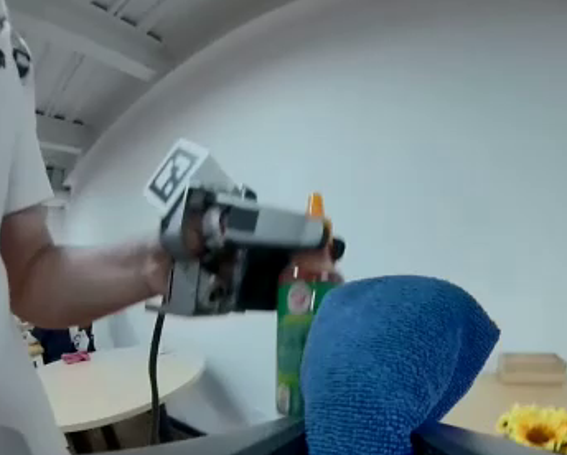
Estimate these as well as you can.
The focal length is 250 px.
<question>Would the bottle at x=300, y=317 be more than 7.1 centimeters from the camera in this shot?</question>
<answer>yep</answer>
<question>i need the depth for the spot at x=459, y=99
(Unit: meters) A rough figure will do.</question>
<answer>0.81 meters</answer>
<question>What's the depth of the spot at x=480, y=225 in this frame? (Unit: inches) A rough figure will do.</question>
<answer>28 inches</answer>
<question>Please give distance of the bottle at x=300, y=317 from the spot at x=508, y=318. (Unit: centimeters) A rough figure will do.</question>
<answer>88 centimeters</answer>
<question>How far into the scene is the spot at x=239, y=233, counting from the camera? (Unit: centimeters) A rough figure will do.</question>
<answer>20 centimeters</answer>
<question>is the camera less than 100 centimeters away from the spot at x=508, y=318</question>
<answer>yep</answer>
